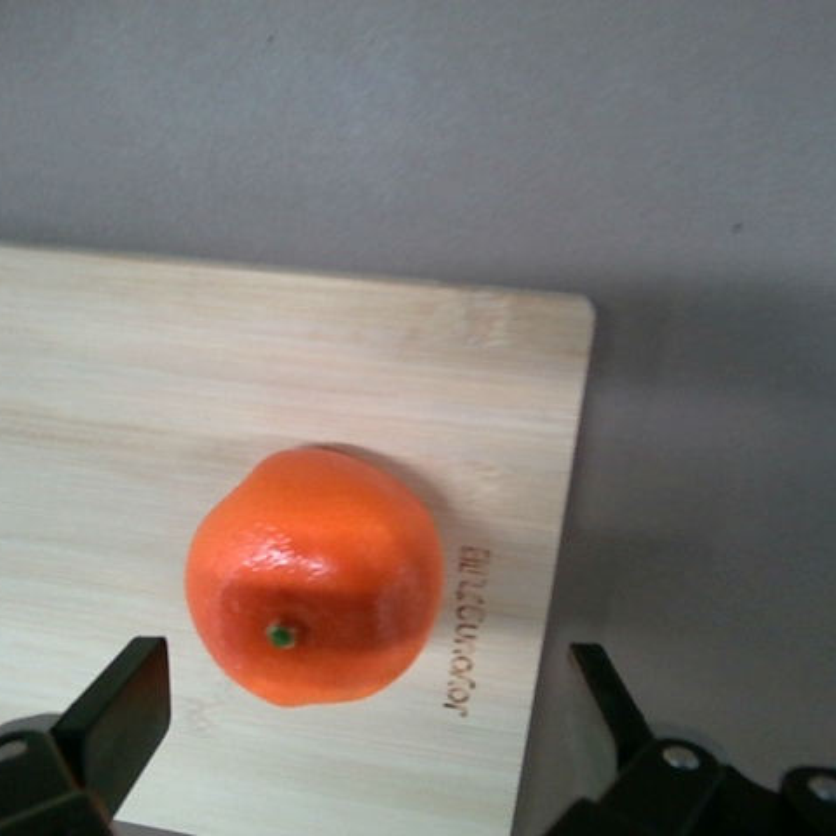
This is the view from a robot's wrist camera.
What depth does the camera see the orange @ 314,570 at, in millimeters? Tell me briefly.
Its depth is about 177mm.
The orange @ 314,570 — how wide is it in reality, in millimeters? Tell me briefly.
About 73mm across.
